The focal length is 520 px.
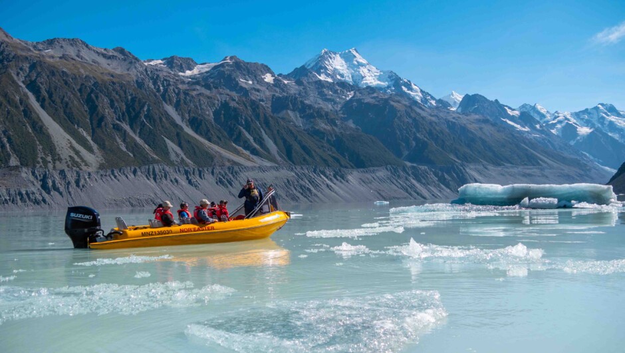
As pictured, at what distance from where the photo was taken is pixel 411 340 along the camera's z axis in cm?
677

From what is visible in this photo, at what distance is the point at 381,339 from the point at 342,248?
10.6m

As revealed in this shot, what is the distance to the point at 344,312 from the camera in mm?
8070

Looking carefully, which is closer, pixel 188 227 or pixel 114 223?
pixel 188 227

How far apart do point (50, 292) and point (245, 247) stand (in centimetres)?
880

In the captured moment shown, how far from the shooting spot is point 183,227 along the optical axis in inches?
728

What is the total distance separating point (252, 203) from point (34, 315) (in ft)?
42.6

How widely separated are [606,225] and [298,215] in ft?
97.4

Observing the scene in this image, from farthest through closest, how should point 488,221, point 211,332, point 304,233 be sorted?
point 488,221, point 304,233, point 211,332

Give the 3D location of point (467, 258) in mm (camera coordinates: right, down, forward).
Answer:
(4155, 2207, 14031)

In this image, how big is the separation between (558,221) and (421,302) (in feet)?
85.7

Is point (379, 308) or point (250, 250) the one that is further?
point (250, 250)

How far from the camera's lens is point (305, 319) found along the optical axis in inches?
305

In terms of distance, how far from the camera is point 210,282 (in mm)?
11273

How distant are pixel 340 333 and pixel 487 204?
180 feet

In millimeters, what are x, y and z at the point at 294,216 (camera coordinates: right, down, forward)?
(-1736, 3756, 49562)

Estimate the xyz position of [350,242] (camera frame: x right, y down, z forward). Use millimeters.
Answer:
(1439, 2534, 20000)

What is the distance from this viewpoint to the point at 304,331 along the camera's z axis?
7117mm

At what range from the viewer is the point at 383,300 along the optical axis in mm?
9008

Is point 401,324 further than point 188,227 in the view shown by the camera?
No

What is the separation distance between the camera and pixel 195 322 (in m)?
7.82

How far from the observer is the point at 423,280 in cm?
1102

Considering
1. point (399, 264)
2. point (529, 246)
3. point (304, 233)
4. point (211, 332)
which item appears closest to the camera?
point (211, 332)
